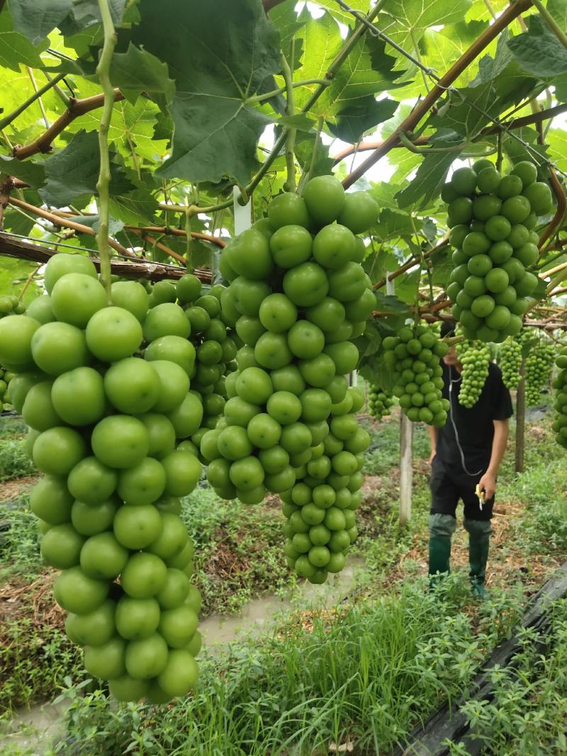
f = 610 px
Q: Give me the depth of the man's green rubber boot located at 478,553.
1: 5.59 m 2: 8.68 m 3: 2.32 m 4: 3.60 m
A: 4
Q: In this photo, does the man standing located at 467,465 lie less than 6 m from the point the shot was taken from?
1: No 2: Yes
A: 2
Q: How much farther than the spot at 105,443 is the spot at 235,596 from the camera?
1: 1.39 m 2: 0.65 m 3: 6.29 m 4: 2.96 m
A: 4
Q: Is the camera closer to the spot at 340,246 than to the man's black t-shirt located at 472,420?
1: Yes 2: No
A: 1
